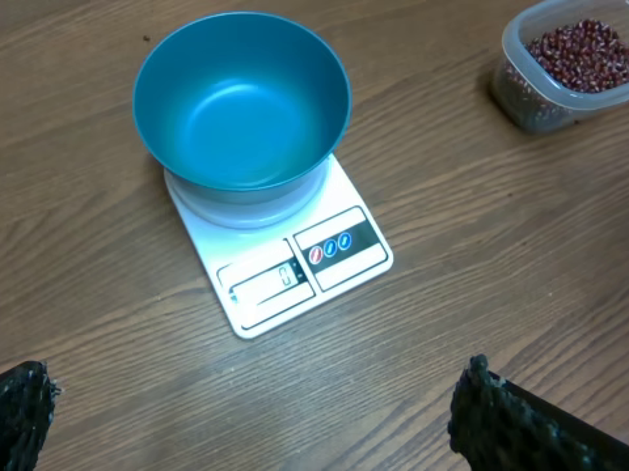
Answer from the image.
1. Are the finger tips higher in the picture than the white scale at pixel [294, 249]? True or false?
false
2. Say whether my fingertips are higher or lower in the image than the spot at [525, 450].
higher
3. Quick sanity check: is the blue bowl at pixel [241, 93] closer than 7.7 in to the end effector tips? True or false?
false
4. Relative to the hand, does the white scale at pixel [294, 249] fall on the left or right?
right
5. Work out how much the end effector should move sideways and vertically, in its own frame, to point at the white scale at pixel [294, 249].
1.2 in to the right, 3.9 in down
